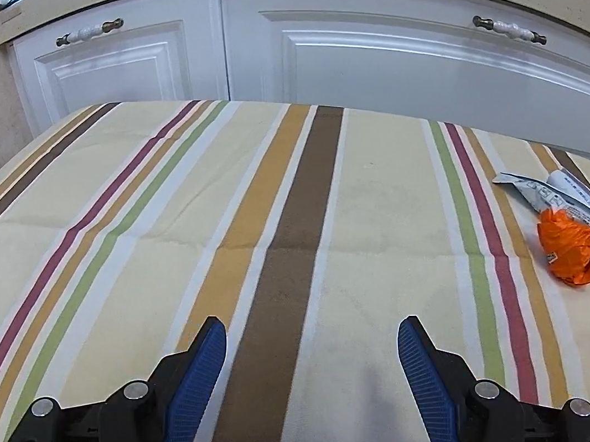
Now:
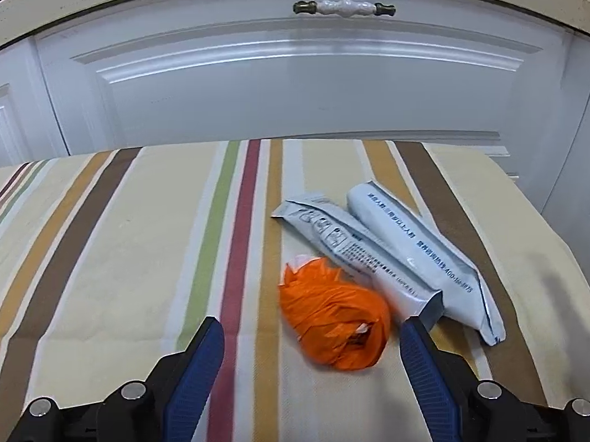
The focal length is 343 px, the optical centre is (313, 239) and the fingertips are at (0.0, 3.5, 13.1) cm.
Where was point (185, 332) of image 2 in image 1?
[468, 253]
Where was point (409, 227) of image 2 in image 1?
out of view
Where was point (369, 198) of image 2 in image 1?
[565, 180]
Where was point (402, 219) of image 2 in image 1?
[587, 198]
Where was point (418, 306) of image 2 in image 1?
out of view
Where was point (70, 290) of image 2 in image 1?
[334, 212]
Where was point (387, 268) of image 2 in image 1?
out of view
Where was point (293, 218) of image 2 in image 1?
[519, 184]
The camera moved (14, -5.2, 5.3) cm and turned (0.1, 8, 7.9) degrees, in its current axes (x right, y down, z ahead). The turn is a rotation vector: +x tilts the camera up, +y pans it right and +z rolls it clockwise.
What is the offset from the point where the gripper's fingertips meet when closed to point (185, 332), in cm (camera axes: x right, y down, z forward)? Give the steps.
Same point in image 1: (468, 253)
Lens distortion: too large to triangulate
Depth ≈ 16.8 cm
Right of the camera ≈ -6.8 cm
Down from the camera ≈ 5.0 cm
Offset = (right, down, depth) − fingertips = (-6.8, 5.0, 16.8) − (0.0, 3.5, 13.1) = (-6.8, 1.5, 3.7) cm
Would the fingertips close on that exact spot? no
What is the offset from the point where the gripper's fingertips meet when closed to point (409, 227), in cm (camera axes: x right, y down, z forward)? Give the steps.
Same point in image 1: out of view, so can't triangulate
Depth ≈ 19.3 cm
Right of the camera = (x − centre x) × depth ÷ focal length = (409 − 313) × 19.3 ÷ 343 = 5.4 cm
Down from the camera = (y − centre y) × depth ÷ focal length = (227 − 239) × 19.3 ÷ 343 = -0.7 cm
Offset = (right, down, depth) − fingertips = (5.4, -0.7, 19.3) − (0.0, 3.5, 13.1) = (5.4, -4.2, 6.2) cm
Would the fingertips close on that exact spot? no
